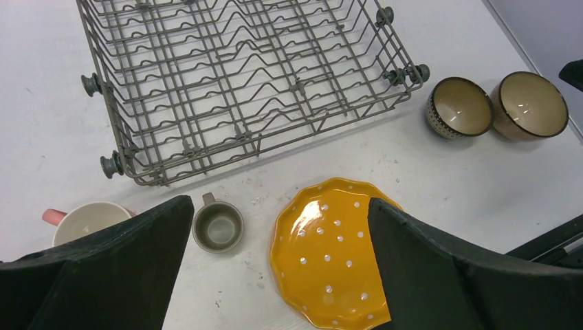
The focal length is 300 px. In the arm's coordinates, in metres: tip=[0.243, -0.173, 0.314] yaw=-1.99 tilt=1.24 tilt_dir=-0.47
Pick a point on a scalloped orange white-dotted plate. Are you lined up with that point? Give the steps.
Scalloped orange white-dotted plate: pixel (326, 278)
Going straight down, the gripper lands at: (253, 250)
Gap right in the image ~ 0.096 m
Gap up in the image ~ -0.036 m
Image right, in the arm's axes = (cos(yaw), sin(yaw)) = (cos(-1.99), sin(-1.99)) = (-0.407, -0.913)
Image up, in the arm's axes = (-sin(yaw), cos(yaw)) = (0.913, -0.407)
Move = gap right * image right + gap up * image up = 0.096 * (-0.407, -0.913) + (-0.036) * (0.913, -0.407) = (-0.072, -0.073) m
Target = tip + move = (0.243, -0.173) + (-0.072, -0.073) = (0.171, -0.246) m
Length of the move = sqrt((-0.072)**2 + (-0.073)**2) = 0.103 m
Lined up (within 0.02 m)? 0.103 >= 0.02, so no
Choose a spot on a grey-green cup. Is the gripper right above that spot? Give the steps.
Grey-green cup: pixel (217, 223)
Going straight down, the gripper lands at: (253, 250)
Gap right in the image ~ -0.054 m
Gap up in the image ~ 0.036 m
Image right, in the arm's axes = (cos(yaw), sin(yaw)) = (cos(-1.99), sin(-1.99)) = (-0.407, -0.913)
Image up, in the arm's axes = (-sin(yaw), cos(yaw)) = (0.913, -0.407)
Move = gap right * image right + gap up * image up = -0.054 * (-0.407, -0.913) + 0.036 * (0.913, -0.407) = (0.055, 0.035) m
Target = tip + move = (0.243, -0.173) + (0.055, 0.035) = (0.298, -0.138) m
Length of the move = sqrt(0.055**2 + 0.035**2) = 0.065 m
Lined up (within 0.02 m)? 0.065 >= 0.02, so no
